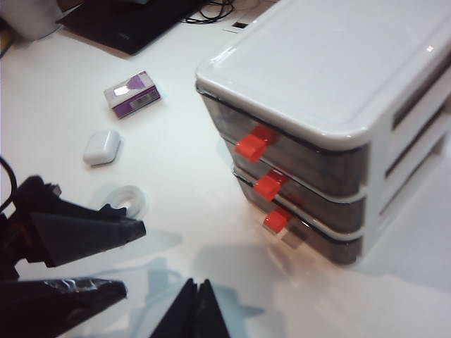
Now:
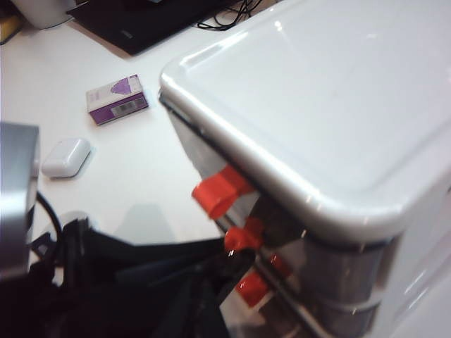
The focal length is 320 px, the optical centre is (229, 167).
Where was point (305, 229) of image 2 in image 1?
[317, 150]
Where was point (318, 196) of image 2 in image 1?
[321, 128]
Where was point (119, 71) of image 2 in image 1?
[124, 70]
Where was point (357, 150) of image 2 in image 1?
[341, 101]
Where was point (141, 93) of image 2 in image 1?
[153, 86]
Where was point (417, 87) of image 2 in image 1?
[372, 60]
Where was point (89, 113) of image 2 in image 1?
[112, 108]
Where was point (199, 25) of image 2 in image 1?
[187, 20]
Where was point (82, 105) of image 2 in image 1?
[98, 105]
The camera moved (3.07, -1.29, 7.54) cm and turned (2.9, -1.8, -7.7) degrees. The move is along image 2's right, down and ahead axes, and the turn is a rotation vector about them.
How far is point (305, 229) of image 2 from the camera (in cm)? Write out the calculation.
Match in image 1: (317, 150)
Lens distortion: small
Without the rotation = (317, 150) rotated by (-2.9, 1.8, 7.7) degrees = (328, 179)
Disparity in y = 179 − 229 = -50 px
Pixels from centre = 179 − 167 = 12 px
Depth = (focal length × move down − pixels from centre × move ahead) / disparity = (320 × (-1.29) − 12 × 7.54) / (-50) = (-412.8 − 90.48) / (-50) = -503.28 / (-50) = 10.1 cm
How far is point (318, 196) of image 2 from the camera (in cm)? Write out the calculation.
Match in image 1: (321, 128)
Lens distortion: small
Without the rotation = (321, 128) rotated by (-2.9, 1.8, 7.7) degrees = (335, 157)
Disparity in y = 157 − 196 = -39 px
Pixels from centre = 157 − 167 = -10 px
Depth = (focal length × move down − pixels from centre × move ahead) / disparity = (320 × (-1.29) − (-10) × 7.54) / (-39) = (-412.8 − (-75.4)) / (-39) = -337.4 / (-39) = 8.7 cm
